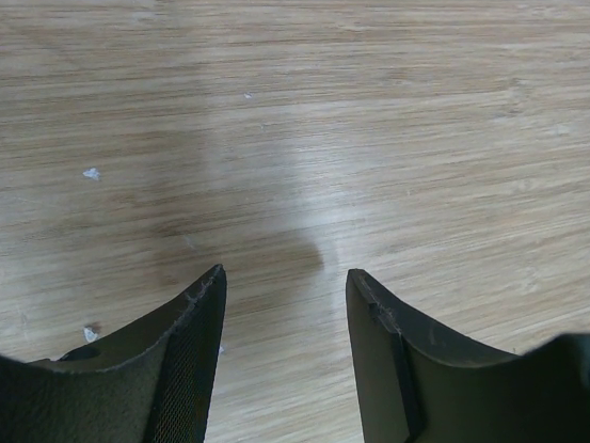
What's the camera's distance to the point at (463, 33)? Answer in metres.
0.169
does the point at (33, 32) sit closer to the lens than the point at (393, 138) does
yes
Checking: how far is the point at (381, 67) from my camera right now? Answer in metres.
0.160
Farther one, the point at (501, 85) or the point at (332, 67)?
point at (501, 85)
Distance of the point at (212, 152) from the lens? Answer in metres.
0.145
